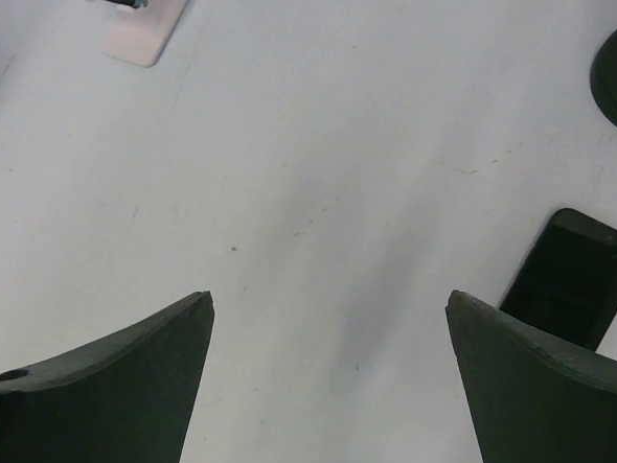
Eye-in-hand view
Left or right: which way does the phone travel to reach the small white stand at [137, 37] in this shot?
left
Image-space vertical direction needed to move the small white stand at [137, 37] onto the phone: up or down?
down
